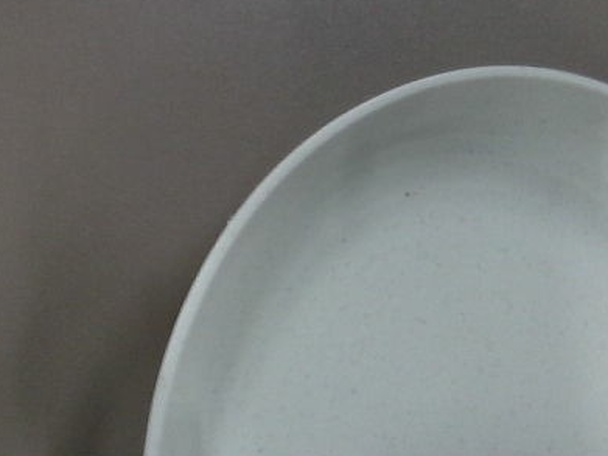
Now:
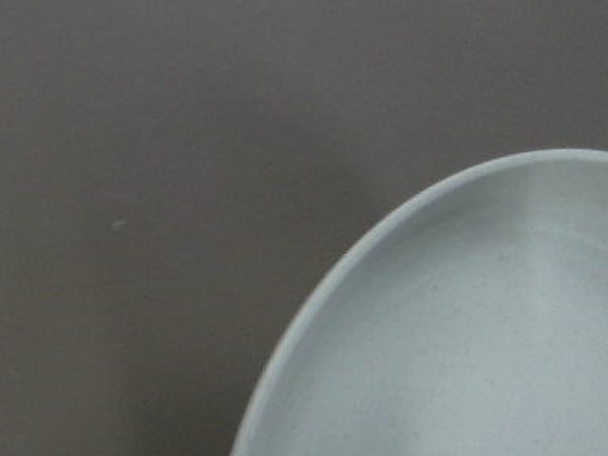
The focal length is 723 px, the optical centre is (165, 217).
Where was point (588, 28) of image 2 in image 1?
out of view
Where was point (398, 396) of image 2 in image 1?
out of view
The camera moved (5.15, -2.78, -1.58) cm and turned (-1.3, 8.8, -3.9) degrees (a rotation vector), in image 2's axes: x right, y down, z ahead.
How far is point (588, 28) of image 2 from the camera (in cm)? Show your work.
In image 1: out of view, so can't triangulate
Estimated depth ≈ 31.9 cm
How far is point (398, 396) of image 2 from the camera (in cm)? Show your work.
In image 1: out of view, so can't triangulate
Estimated depth ≈ 19.5 cm
